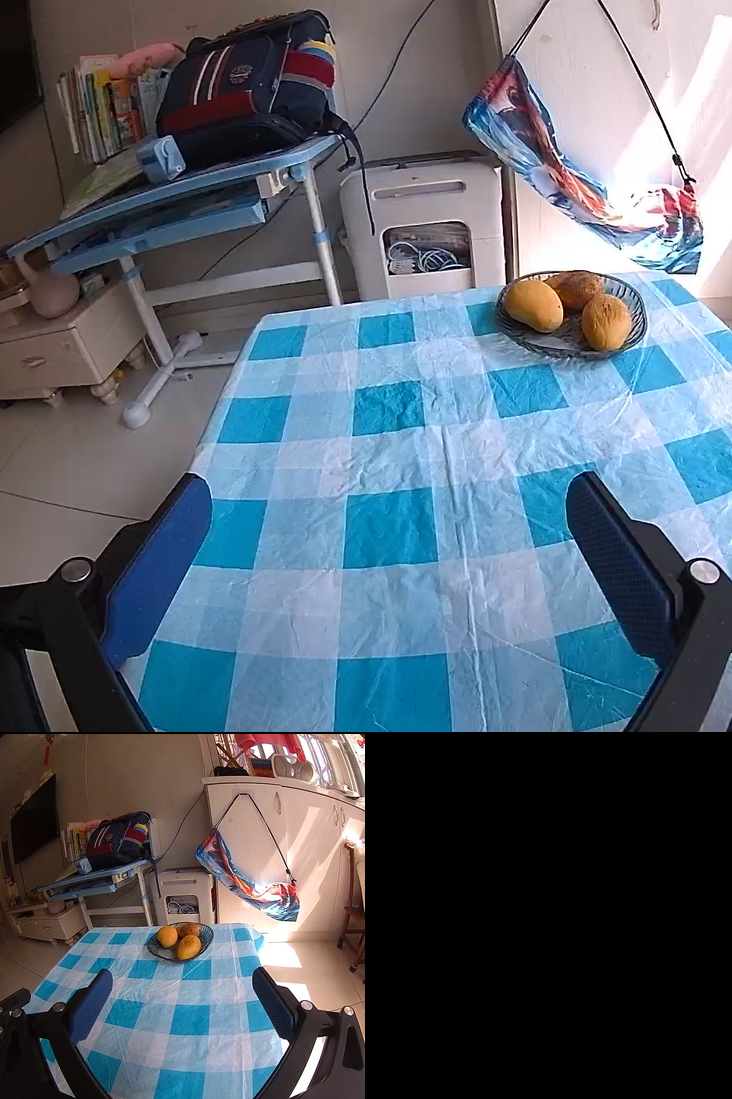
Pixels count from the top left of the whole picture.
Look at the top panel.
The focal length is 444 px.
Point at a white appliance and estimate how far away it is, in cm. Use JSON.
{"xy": [425, 231], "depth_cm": 99.8}
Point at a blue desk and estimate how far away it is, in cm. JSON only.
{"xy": [188, 187], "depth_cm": 65.3}
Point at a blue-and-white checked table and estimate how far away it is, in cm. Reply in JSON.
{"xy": [389, 404], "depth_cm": 34.8}
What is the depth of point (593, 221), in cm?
84.8
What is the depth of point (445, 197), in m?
0.912
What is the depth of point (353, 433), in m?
0.328
